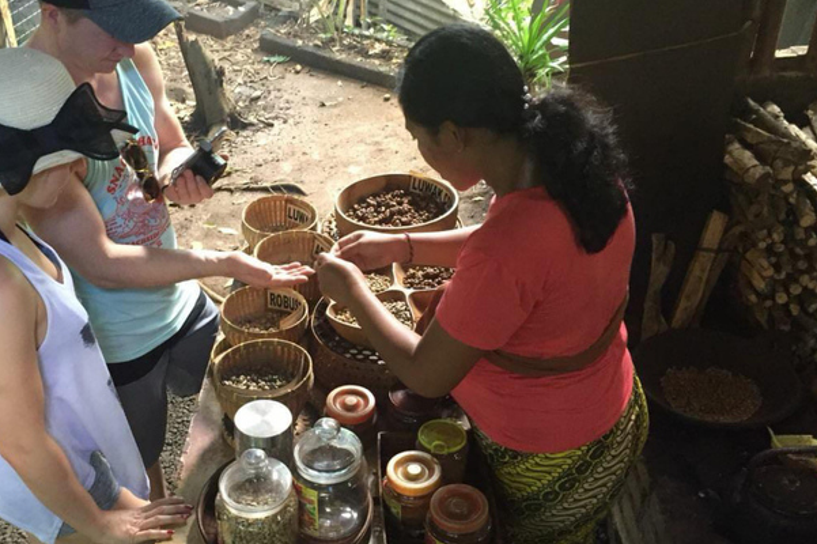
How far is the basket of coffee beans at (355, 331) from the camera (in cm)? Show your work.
Edge pixels: (330, 324), (414, 308)
Real span ~ 29.1 cm
Span in the image = sqrt((414 - 330)**2 + (324 - 308)**2) = 86 px
Focal length ~ 760 px
Distance = focal length * real span / span in the image = 760 * 29.1 / 86 = 257.2 cm
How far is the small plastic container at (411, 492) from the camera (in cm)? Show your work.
Edge pixels: (411, 450), (411, 534)
Real span ~ 22.1 cm
Span in the image = 534 - 450 = 84 px
Distance = focal length * real span / span in the image = 760 * 22.1 / 84 = 200.0 cm
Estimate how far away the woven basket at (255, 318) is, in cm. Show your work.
Edge pixels: (219, 316), (309, 314)
Real span ~ 31.9 cm
Span in the image = sqrt((309 - 219)**2 + (316 - 314)**2) = 90 px
Distance = focal length * real span / span in the image = 760 * 31.9 / 90 = 269.4 cm
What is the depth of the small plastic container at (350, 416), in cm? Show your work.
Edge pixels: (364, 387), (364, 447)
Real span ~ 18.2 cm
Span in the image = 447 - 387 = 60 px
Distance = focal length * real span / span in the image = 760 * 18.2 / 60 = 230.5 cm
